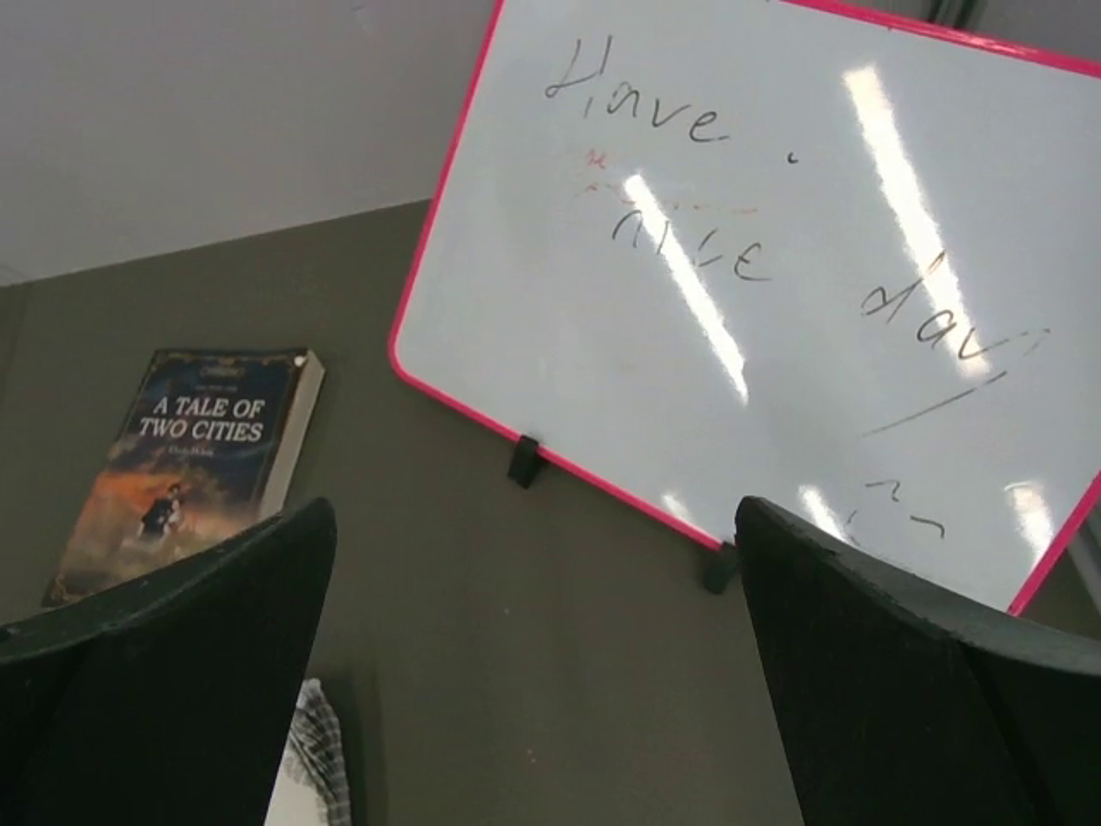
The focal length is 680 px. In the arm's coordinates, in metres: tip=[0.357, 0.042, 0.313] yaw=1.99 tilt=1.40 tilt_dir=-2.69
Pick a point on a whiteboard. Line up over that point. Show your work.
Whiteboard: at (759, 248)
Going straight down, the gripper lands at: (608, 695)
Error right in the image ≈ 0.101 m
Error up in the image ≈ 0.216 m
Image right, in the arm's axes = (cos(yaw), sin(yaw)) = (cos(1.99), sin(1.99)) = (-0.407, 0.913)
Image up, in the arm's axes = (-sin(yaw), cos(yaw)) = (-0.913, -0.407)
Move = error right · image right + error up · image up = 0.101 · (-0.407, 0.913) + 0.216 · (-0.913, -0.407) = (-0.238, 0.004) m
Target = tip + move = (0.357, 0.042) + (-0.238, 0.004) = (0.119, 0.046) m
Length of the move = √((-0.238)² + 0.004²) = 0.238 m
Lined up before moving (within 0.02 m)? 0.238 ≥ 0.02, so no
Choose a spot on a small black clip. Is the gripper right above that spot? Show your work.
Small black clip: at (525, 465)
Going straight down, the gripper lands at: (608, 695)
Error right in the image ≈ -0.047 m
Error up in the image ≈ 0.137 m
Image right, in the arm's axes = (cos(yaw), sin(yaw)) = (cos(1.99), sin(1.99)) = (-0.407, 0.913)
Image up, in the arm's axes = (-sin(yaw), cos(yaw)) = (-0.913, -0.407)
Move = error right · image right + error up · image up = -0.047 · (-0.407, 0.913) + 0.137 · (-0.913, -0.407) = (-0.106, -0.099) m
Target = tip + move = (0.357, 0.042) + (-0.106, -0.099) = (0.251, -0.057) m
Length of the move = √((-0.106)² + (-0.099)²) = 0.145 m
Lined up (within 0.02 m)? 0.145 ≥ 0.02, so no
